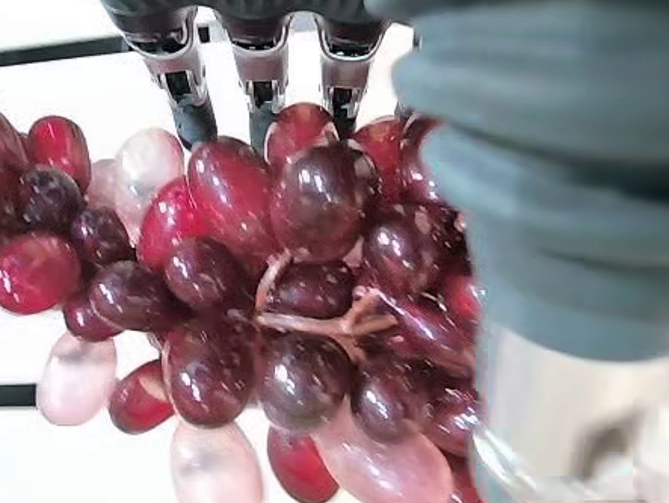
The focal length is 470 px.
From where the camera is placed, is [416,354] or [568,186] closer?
[568,186]

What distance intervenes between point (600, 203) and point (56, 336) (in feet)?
0.67

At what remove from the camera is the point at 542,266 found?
0.06 m

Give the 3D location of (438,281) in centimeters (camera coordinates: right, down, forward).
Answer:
(2.4, 0.7, 11.1)

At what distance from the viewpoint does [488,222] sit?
0.06 meters

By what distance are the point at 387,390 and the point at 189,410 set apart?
45 mm

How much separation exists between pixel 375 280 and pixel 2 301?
0.10 metres

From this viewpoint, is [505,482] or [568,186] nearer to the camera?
[568,186]

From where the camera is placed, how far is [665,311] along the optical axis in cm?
6.0

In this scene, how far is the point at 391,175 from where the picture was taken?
0.12 metres

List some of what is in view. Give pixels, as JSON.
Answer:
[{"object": "glossy red grapes", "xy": [251, 311]}]

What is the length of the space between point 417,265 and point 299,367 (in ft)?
0.11

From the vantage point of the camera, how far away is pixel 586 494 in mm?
78

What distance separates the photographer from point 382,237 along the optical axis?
0.11 m

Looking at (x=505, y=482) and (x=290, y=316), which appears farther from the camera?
(x=290, y=316)

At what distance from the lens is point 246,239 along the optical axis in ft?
0.37

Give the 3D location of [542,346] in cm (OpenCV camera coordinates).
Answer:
(2.8, 1.3, 6.5)

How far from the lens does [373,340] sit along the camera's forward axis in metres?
0.11
